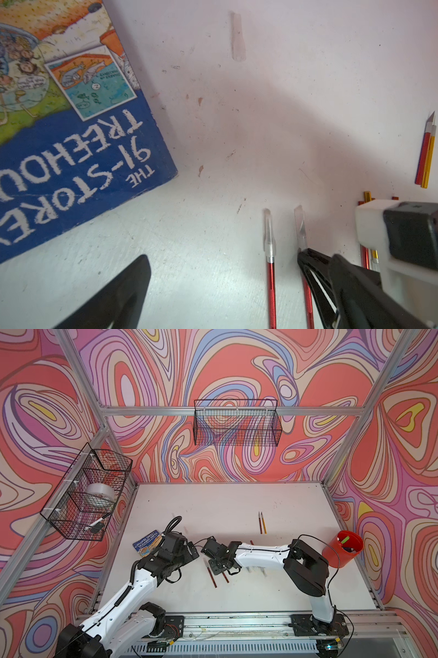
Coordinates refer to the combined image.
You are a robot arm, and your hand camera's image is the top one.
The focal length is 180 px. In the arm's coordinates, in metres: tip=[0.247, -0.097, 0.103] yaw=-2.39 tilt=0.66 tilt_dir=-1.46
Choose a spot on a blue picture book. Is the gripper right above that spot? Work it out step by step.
Blue picture book: pixel (60, 147)
Spot straight below the gripper: (199, 222)
Error right in the image ≈ -0.094 m
Error up in the image ≈ 0.060 m
Image right, in the arm's axes = (cos(yaw), sin(yaw)) = (cos(-2.39), sin(-2.39)) = (-0.731, -0.683)
Image up, in the arm's axes = (-sin(yaw), cos(yaw)) = (0.683, -0.731)
Move = error right × image right + error up × image up = -0.094 × (-0.731, -0.683) + 0.060 × (0.683, -0.731) = (0.110, 0.020) m
Goal = tip + move = (0.247, -0.097) + (0.110, 0.020) = (0.357, -0.077) m
Length of the move = √(0.110² + 0.020²) = 0.112 m
Lined up (within 0.02 m)? 0.112 ≥ 0.02, so no
